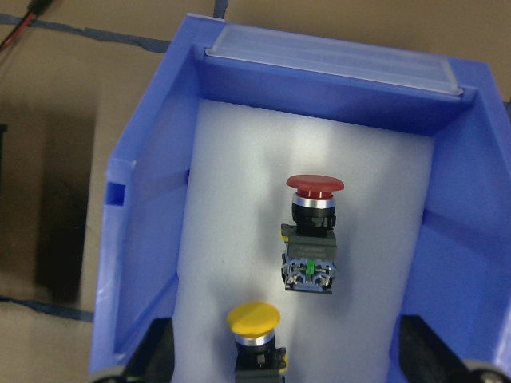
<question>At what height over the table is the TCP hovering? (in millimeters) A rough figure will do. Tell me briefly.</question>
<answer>I'd estimate 150 mm.</answer>
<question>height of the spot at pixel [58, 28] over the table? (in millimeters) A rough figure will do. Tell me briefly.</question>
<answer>Its height is 0 mm.</answer>
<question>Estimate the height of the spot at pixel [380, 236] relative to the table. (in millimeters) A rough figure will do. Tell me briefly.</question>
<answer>It's 30 mm up.</answer>
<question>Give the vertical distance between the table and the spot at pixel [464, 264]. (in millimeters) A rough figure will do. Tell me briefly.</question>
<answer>It's 93 mm up.</answer>
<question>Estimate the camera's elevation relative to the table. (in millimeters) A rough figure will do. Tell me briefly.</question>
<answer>The camera is at 303 mm.</answer>
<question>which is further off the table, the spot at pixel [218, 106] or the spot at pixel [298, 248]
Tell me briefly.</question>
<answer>It's the spot at pixel [298, 248].</answer>
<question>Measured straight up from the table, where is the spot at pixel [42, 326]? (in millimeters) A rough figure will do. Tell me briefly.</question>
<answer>Its height is 0 mm.</answer>
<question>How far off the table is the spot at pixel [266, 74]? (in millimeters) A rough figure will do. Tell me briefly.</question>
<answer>Its height is 65 mm.</answer>
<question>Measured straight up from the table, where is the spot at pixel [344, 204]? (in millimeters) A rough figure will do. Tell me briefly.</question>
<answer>It's 29 mm up.</answer>
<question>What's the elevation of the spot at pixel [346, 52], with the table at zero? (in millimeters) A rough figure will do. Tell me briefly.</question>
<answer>Its height is 56 mm.</answer>
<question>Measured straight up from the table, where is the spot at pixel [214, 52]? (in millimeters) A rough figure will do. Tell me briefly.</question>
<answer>It's 69 mm up.</answer>
